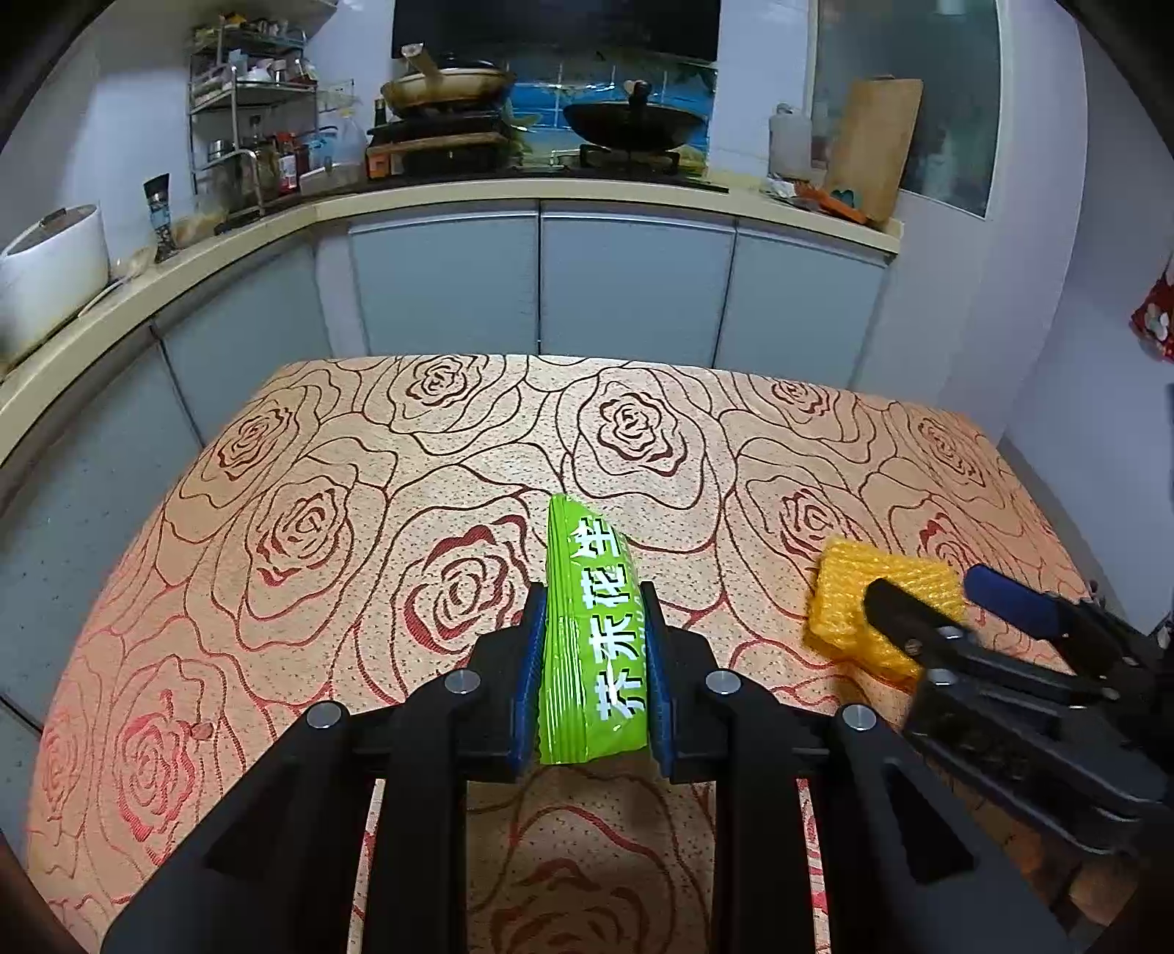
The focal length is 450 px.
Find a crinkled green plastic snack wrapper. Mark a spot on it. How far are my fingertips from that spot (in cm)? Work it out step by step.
Where the fingertips would meet: at (585, 605), depth ≈ 13.1 cm
Crinkled green plastic snack wrapper: at (593, 697), depth ≈ 8.0 cm
Ahead = object depth - fingertip depth = 8.0 - 13.1 = -5.1 cm
Right of the fingertips ≈ 0.2 cm
Down from the fingertips ≈ 0.5 cm
Distance = √(ahead² + right² + down²) = √((-5.1)² + 0.2² + 0.5²) = 5.1 cm
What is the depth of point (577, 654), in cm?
8.7
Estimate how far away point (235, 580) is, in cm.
16.7
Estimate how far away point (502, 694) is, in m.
0.07
